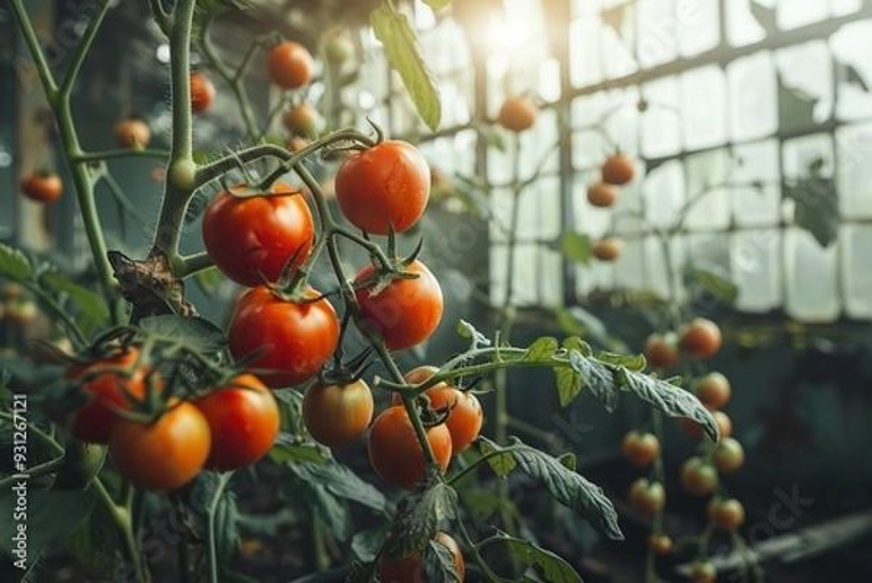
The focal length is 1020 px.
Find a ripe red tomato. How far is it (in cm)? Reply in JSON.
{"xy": [257, 233], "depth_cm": 57.1}
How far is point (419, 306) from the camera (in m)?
0.604
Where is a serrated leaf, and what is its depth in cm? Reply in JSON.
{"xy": [570, 489], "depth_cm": 62.2}
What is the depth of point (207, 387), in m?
0.518
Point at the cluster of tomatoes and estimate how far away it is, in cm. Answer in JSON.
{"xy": [169, 422], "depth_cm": 49.1}
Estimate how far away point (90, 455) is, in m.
0.636
